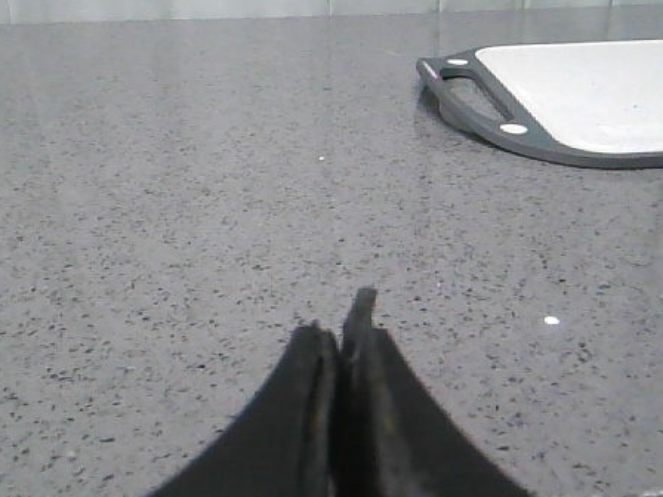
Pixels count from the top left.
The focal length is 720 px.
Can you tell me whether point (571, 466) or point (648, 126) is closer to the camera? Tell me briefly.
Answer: Looks like point (571, 466).
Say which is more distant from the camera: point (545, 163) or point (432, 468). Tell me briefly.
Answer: The more distant is point (545, 163).
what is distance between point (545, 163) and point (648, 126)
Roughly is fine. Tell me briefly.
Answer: Somewhere around 0.08 meters.
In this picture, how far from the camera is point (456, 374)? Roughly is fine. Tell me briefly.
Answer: It's about 0.23 meters away.
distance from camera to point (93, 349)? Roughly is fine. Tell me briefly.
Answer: I'd say 0.25 meters.
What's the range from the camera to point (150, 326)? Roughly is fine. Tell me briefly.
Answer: Point (150, 326) sits about 0.26 meters away.
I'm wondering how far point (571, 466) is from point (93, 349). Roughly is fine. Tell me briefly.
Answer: Close to 0.16 meters.
